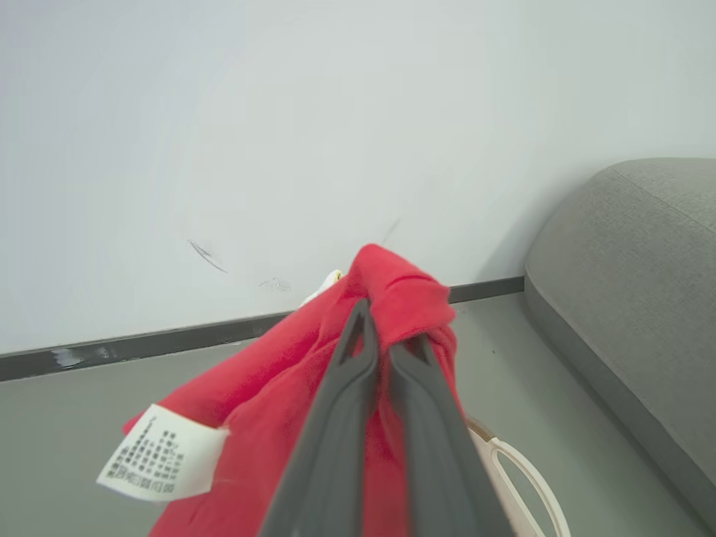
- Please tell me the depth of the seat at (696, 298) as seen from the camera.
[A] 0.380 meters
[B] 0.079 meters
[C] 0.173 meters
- A
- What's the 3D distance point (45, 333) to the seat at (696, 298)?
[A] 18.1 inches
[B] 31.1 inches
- B
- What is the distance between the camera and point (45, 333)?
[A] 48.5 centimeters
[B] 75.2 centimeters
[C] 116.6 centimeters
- A
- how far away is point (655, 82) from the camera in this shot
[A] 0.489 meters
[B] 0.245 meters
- A
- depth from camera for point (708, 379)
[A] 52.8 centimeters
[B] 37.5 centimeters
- B
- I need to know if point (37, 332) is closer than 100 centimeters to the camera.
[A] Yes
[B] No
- A
